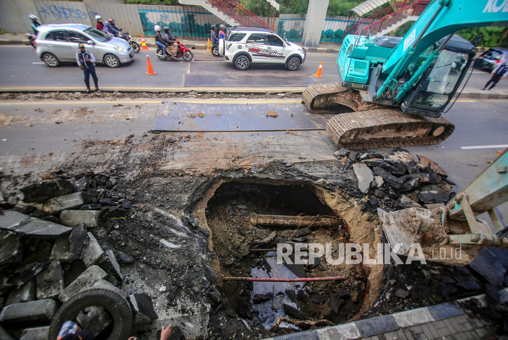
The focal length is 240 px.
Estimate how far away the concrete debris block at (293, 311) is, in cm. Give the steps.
Endpoints: (282, 306), (303, 315)
Real span: about 36.9 cm
Span in pixels = sqrt((303 - 282)^2 + (315 - 306)^2) = 23 px
Distance = focal length * real span / span in pixels = 240 * 36.9 / 23 = 385.0 cm
